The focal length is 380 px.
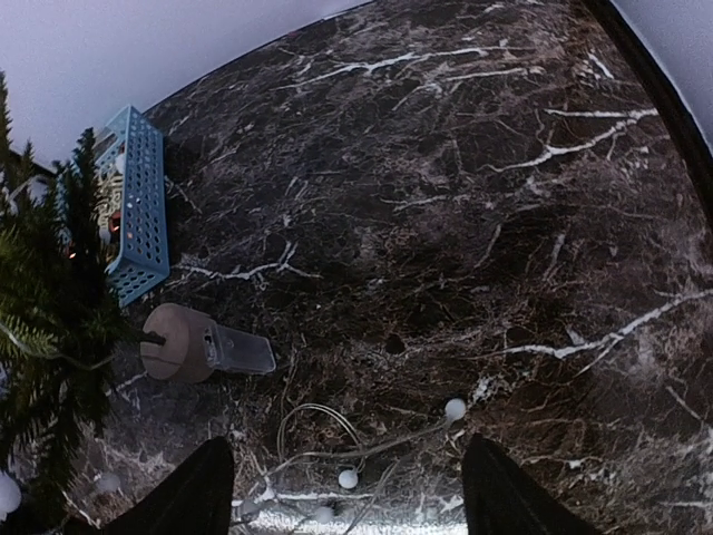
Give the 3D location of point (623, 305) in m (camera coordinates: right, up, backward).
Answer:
(0.209, -0.028, -0.235)

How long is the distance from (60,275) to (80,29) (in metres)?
0.56

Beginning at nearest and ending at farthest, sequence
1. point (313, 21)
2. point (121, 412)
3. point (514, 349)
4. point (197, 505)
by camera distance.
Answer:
point (197, 505) → point (514, 349) → point (121, 412) → point (313, 21)

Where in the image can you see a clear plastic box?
(240, 351)

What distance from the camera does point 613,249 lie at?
0.819ft

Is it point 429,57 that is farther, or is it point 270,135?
point 270,135

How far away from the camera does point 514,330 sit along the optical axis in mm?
266

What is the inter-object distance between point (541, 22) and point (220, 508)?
496mm

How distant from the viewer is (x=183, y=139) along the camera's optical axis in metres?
0.51

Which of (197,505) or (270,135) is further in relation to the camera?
(270,135)

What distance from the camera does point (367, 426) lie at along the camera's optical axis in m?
0.29

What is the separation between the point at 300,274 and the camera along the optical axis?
0.36 m

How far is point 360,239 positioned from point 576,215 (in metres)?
0.19

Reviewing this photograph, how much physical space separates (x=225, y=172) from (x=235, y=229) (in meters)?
0.09

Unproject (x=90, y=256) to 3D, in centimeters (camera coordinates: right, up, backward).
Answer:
(-15.2, 0.7, -19.3)

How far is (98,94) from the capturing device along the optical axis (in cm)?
57.8

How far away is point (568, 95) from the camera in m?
0.30

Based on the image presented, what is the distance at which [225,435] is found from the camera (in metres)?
0.34
